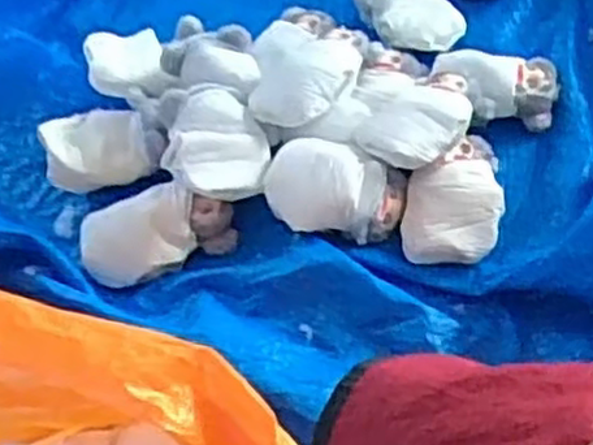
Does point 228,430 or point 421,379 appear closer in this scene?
point 421,379

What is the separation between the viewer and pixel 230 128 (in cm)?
116.0

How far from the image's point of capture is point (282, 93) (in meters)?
1.150

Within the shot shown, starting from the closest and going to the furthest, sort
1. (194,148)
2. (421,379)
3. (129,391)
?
(421,379) < (129,391) < (194,148)

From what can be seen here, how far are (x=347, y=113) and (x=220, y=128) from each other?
0.519 feet

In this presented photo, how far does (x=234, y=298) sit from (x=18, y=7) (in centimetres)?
60.7

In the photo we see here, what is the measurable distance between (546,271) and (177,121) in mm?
509

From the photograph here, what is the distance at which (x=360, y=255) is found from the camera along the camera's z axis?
1080 mm

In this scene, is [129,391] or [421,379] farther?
[129,391]

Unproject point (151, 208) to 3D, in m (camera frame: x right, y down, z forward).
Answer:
(-0.165, -0.016, 1.154)

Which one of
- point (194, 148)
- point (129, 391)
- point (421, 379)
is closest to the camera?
point (421, 379)

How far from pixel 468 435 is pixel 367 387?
8.2cm

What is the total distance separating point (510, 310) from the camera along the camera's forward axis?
3.335 ft

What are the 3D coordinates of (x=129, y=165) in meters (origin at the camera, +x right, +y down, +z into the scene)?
(-0.202, -0.072, 1.230)

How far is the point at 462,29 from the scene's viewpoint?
1.243 meters

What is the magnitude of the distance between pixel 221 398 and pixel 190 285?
1.327 ft

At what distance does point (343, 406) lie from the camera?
596mm

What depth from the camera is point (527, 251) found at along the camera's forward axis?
1009 millimetres

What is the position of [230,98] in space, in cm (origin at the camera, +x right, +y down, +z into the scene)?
(-7.6, -16.0, 119.8)

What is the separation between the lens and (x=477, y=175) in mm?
1082

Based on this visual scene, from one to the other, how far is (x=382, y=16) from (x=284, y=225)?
36.3cm

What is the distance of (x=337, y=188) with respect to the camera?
1.081 metres
